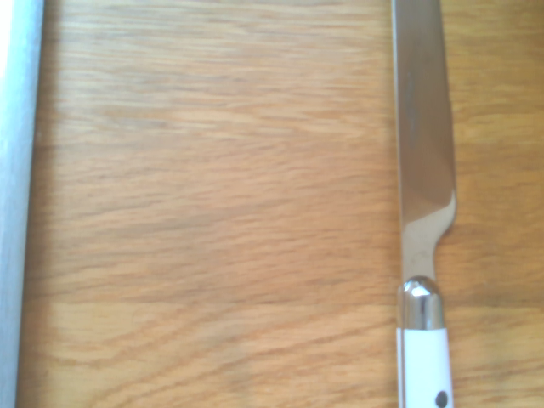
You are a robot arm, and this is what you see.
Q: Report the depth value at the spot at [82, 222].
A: 15.1 centimeters
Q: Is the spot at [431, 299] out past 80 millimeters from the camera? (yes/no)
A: Yes
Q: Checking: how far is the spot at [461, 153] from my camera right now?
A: 15.6 centimeters
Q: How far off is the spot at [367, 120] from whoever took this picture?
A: 15.6 centimeters
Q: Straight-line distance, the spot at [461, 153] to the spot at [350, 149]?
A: 3.3 centimeters
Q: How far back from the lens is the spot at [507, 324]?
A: 15.3 centimeters
